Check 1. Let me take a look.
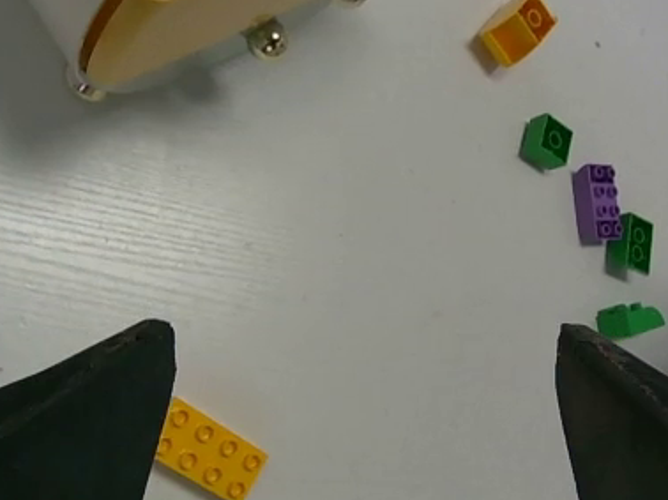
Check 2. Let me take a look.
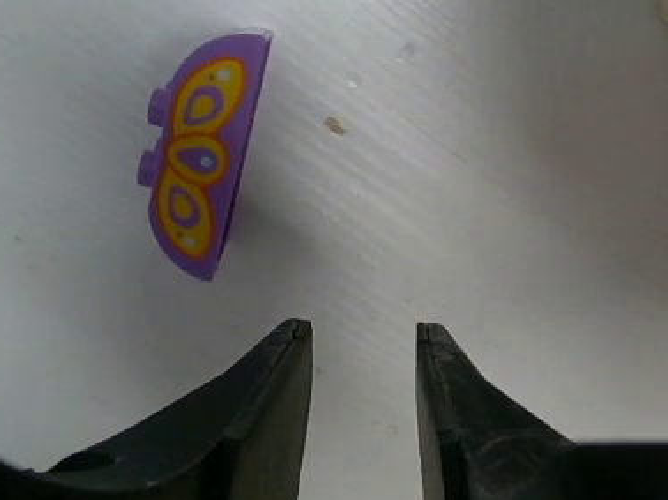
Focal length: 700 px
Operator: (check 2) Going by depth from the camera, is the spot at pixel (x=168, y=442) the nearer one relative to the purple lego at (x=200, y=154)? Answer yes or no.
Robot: yes
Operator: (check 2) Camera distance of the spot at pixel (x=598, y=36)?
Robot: about 193 mm
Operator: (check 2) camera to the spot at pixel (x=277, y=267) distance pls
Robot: about 214 mm
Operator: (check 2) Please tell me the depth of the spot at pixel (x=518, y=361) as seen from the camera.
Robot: about 228 mm
